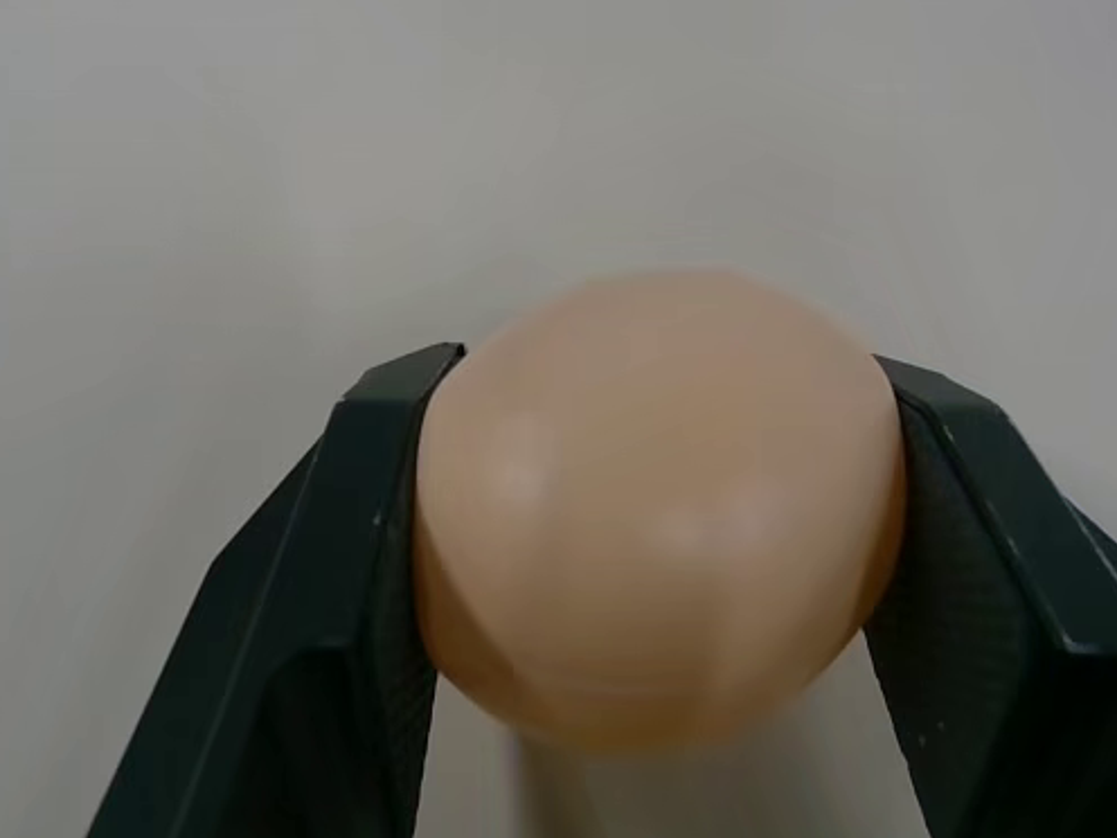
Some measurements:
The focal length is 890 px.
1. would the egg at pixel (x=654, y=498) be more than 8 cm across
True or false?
False
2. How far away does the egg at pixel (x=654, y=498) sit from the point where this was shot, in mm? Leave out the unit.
67
